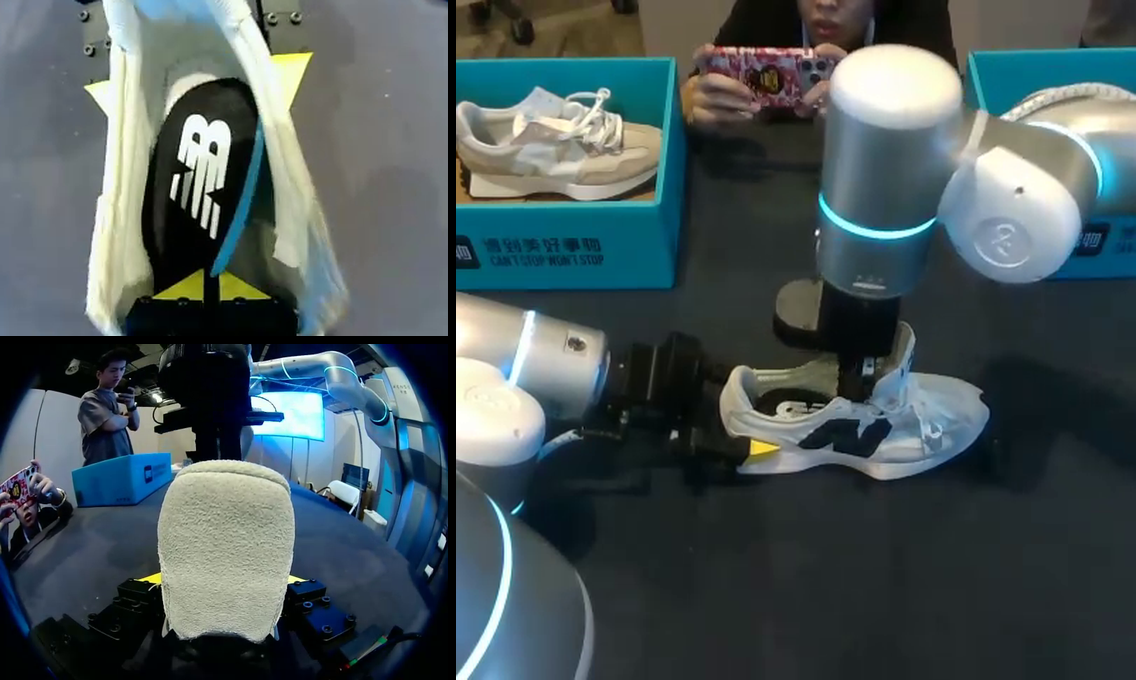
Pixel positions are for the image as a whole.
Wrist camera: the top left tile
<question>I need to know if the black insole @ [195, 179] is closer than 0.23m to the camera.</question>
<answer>yes</answer>
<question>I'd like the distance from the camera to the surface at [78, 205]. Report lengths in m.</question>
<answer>0.178m</answer>
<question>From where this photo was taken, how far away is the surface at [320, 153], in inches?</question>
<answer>6.8in</answer>
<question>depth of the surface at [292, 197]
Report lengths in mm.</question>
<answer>86mm</answer>
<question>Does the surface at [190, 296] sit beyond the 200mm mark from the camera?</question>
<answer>no</answer>
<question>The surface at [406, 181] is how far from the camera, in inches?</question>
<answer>6.6in</answer>
